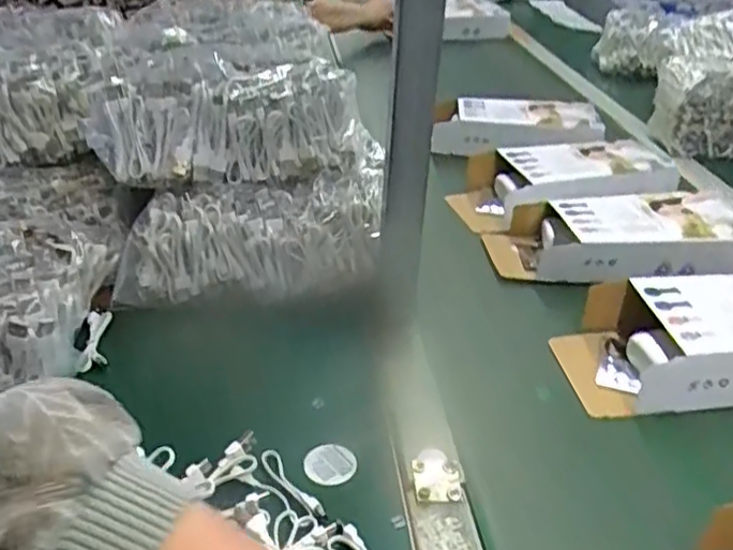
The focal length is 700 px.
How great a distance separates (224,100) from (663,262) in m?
0.429

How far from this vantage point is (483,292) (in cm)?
67.5

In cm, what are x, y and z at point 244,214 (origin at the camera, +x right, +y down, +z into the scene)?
(-10.4, -5.1, 59.6)

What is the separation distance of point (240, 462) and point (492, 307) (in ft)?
1.080

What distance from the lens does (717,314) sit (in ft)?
1.818

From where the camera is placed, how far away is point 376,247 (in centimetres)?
60.9

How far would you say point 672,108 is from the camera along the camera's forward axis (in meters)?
0.920

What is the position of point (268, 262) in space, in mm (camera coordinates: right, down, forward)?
(-83, -11, 593)

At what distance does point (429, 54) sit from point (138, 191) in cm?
28.3

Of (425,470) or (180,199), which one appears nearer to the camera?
(425,470)

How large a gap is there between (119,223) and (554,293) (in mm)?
415

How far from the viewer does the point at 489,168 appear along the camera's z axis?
32.79 inches

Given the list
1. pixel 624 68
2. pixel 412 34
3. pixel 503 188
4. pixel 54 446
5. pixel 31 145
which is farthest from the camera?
pixel 624 68

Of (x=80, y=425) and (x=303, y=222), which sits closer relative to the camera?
(x=80, y=425)

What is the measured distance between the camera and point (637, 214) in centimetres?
68.2

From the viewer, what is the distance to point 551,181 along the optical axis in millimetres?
765

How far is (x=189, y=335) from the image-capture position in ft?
1.992

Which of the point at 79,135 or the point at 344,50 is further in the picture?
the point at 344,50

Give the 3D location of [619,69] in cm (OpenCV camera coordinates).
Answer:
(45.7, -37.1, 126.1)

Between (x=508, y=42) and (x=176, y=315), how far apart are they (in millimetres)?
1123

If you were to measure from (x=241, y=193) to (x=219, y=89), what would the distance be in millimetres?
88

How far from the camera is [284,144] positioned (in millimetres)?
602

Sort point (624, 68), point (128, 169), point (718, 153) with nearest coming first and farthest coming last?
1. point (128, 169)
2. point (718, 153)
3. point (624, 68)
